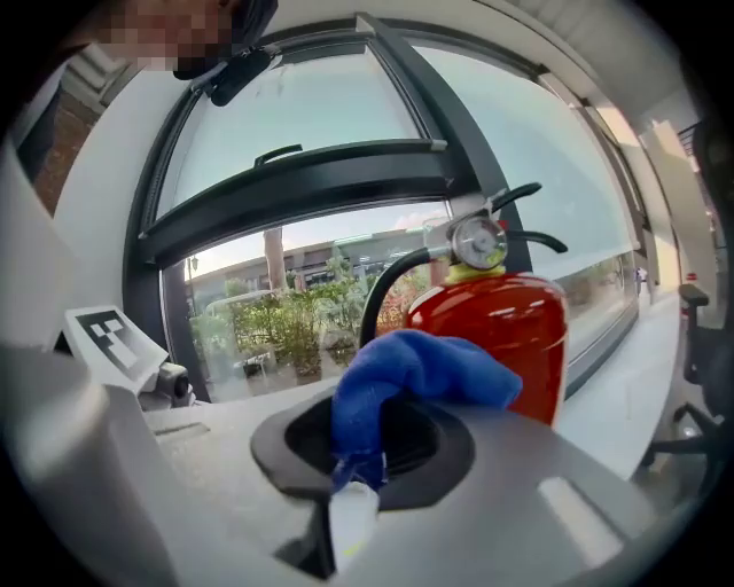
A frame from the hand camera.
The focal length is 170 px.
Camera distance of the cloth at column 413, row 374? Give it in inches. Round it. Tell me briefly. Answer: It's 3 inches away.
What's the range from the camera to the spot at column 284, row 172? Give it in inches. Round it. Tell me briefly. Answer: I'd say 11 inches.
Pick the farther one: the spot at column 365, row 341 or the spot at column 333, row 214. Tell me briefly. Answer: The spot at column 333, row 214 is the farther one.
